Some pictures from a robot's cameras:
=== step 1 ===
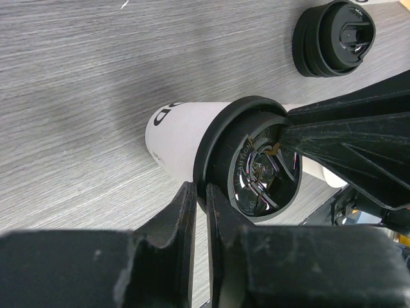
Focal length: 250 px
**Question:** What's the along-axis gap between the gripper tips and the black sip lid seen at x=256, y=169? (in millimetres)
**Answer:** 11 mm.

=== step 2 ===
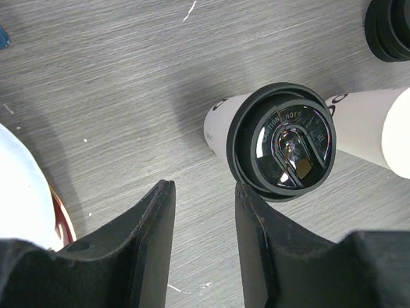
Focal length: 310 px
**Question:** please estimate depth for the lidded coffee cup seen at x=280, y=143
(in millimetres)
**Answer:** 214 mm.

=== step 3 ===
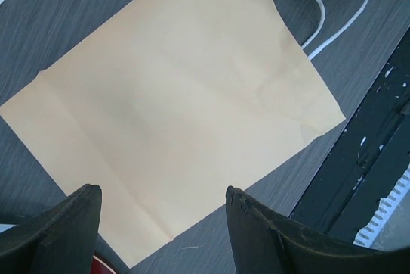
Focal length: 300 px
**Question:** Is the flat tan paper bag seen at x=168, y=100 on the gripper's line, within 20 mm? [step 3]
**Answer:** No.

